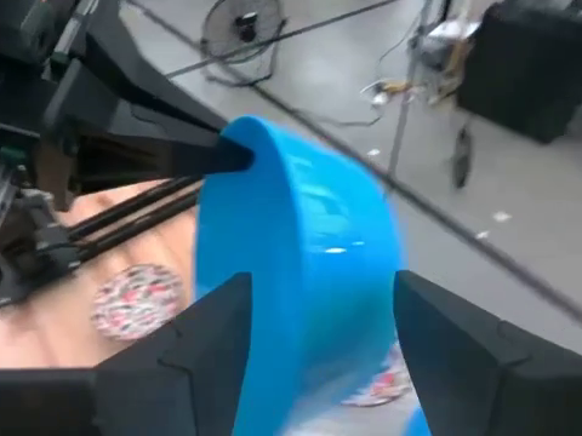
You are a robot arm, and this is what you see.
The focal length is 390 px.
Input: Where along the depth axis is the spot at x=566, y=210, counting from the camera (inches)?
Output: It's about 76.8 inches away.
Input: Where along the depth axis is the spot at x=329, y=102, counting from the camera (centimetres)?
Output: It's about 264.9 centimetres away.
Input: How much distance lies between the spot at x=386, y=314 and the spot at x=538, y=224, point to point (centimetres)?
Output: About 211.6 centimetres.
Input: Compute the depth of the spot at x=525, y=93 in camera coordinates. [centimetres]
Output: Estimated at 221.9 centimetres.
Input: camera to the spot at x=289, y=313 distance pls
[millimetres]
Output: Depth: 184 millimetres.
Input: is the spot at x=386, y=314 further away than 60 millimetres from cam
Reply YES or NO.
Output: YES
